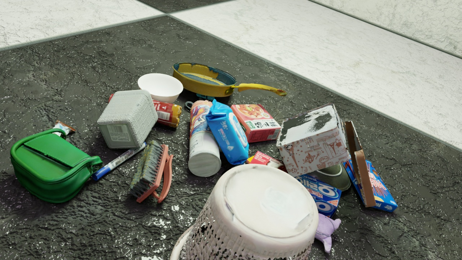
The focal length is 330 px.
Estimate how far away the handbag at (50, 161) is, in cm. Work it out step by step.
Opposite edges: (16, 141), (77, 193)
True size across the line of sight: about 14.7 cm
Size in the image = sqrt((77 - 16)^2 + (193 - 141)^2) = 80 px
Distance from the camera = focal length * true size / size in the image = 330 * 14.7 / 80 = 60.6 cm
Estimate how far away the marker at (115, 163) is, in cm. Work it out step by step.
Opposite edges: (93, 178), (145, 142)
True size across the line of sight: about 13.5 cm
Size in the image = sqrt((145 - 93)^2 + (178 - 142)^2) = 63 px
Distance from the camera = focal length * true size / size in the image = 330 * 13.5 / 63 = 70.7 cm
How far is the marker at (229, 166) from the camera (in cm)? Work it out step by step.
Opposite edges: (222, 167), (254, 154)
True size across the line of sight: about 8.0 cm
Size in the image = sqrt((254 - 222)^2 + (167 - 154)^2) = 35 px
Distance from the camera = focal length * true size / size in the image = 330 * 8.0 / 35 = 75.4 cm
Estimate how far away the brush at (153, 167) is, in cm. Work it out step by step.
Opposite edges: (162, 144), (140, 202)
True size across the line of sight: about 12.7 cm
Size in the image = sqrt((162 - 140)^2 + (202 - 144)^2) = 62 px
Distance from the camera = focal length * true size / size in the image = 330 * 12.7 / 62 = 67.6 cm
